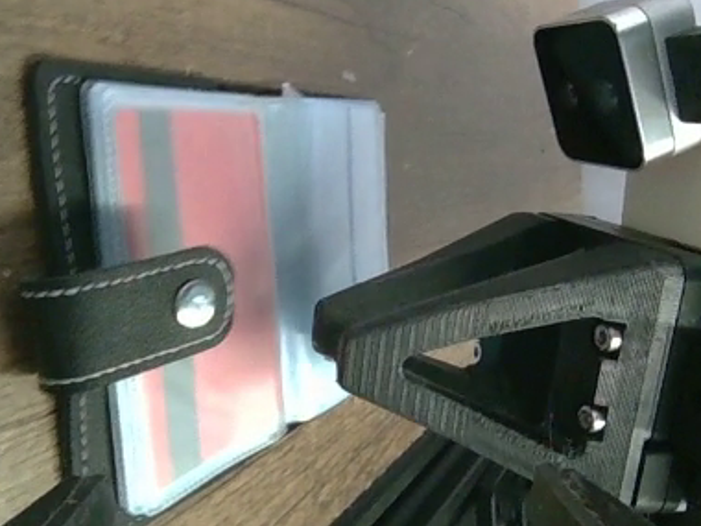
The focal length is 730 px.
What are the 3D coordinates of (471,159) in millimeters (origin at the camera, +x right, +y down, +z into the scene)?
(64, -55, 390)

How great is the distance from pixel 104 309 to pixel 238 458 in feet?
0.248

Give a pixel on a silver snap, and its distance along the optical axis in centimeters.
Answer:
(196, 301), 14.5 centimeters

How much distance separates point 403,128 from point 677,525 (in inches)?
7.16

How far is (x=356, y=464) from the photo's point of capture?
0.273m

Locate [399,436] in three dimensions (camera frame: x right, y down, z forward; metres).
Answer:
(0.020, 0.073, 0.309)

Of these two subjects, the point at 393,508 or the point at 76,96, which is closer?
the point at 76,96

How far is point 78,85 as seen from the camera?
14.7 cm

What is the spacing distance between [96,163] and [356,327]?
71mm

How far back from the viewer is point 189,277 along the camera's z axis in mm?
143

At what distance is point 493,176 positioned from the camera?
426 mm

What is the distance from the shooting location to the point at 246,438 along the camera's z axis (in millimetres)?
193

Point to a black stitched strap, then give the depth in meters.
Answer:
(118, 323), 0.133 meters

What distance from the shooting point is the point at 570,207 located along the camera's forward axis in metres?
0.630

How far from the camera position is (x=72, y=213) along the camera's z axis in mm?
144

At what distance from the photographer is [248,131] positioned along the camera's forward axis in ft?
0.630

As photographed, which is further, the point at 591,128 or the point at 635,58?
the point at 591,128

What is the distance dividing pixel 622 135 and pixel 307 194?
0.089 meters

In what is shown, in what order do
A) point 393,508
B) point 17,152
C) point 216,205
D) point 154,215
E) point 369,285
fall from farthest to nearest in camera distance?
point 393,508 > point 369,285 > point 216,205 > point 154,215 > point 17,152
